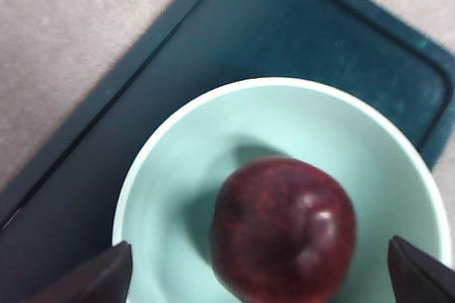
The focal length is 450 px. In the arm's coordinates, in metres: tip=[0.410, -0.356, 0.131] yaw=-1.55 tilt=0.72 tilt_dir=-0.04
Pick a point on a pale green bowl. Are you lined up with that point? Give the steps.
Pale green bowl: pixel (186, 153)
Spot straight below the gripper: (258, 265)
Gap right in the image ≈ -0.030 m
Gap up in the image ≈ 0.048 m
Image right, in the arm's axes = (cos(yaw), sin(yaw)) = (cos(-1.55), sin(-1.55)) = (0.021, -1.000)
Image up, in the arm's axes = (-sin(yaw), cos(yaw)) = (1.000, 0.021)
Move = gap right × image right + gap up × image up = -0.030 × (0.021, -1.000) + 0.048 × (1.000, 0.021) = (0.047, 0.031) m
Target = tip + move = (0.410, -0.356) + (0.047, 0.031) = (0.457, -0.325) m
Length of the move = √(0.047² + 0.031²) = 0.056 m
Lined up (within 0.02 m)? 0.056 ≥ 0.02, so no
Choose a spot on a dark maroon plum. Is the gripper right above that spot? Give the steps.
Dark maroon plum: pixel (283, 235)
Spot straight below the gripper: (258, 265)
Gap right in the image ≈ 0.009 m
Gap up in the image ≈ 0.010 m
Image right, in the arm's axes = (cos(yaw), sin(yaw)) = (cos(-1.55), sin(-1.55)) = (0.021, -1.000)
Image up, in the arm's axes = (-sin(yaw), cos(yaw)) = (1.000, 0.021)
Move = gap right × image right + gap up × image up = 0.009 × (0.021, -1.000) + 0.010 × (1.000, 0.021) = (0.010, -0.009) m
Target = tip + move = (0.410, -0.356) + (0.010, -0.009) = (0.420, -0.365) m
Length of the move = √(0.010² + (-0.009)²) = 0.013 m
Lined up (within 0.02 m)? 0.013 < 0.02, so yes
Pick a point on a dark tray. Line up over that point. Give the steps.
Dark tray: pixel (313, 25)
Spot straight below the gripper: (258, 265)
Gap right in the image ≈ 0.034 m
Gap up in the image ≈ 0.137 m
Image right, in the arm's axes = (cos(yaw), sin(yaw)) = (cos(-1.55), sin(-1.55)) = (0.021, -1.000)
Image up, in the arm's axes = (-sin(yaw), cos(yaw)) = (1.000, 0.021)
Move = gap right × image right + gap up × image up = 0.034 × (0.021, -1.000) + 0.137 × (1.000, 0.021) = (0.138, -0.031) m
Target = tip + move = (0.410, -0.356) + (0.138, -0.031) = (0.548, -0.387) m
Length of the move = √(0.138² + (-0.031)²) = 0.141 m
Lined up before moving (within 0.02 m)? 0.141 ≥ 0.02, so no
